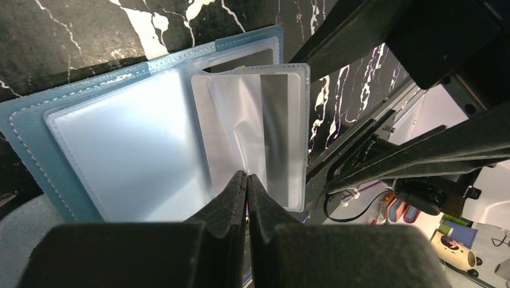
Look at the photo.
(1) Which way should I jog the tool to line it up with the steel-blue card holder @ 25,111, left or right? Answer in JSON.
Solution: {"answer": "left"}
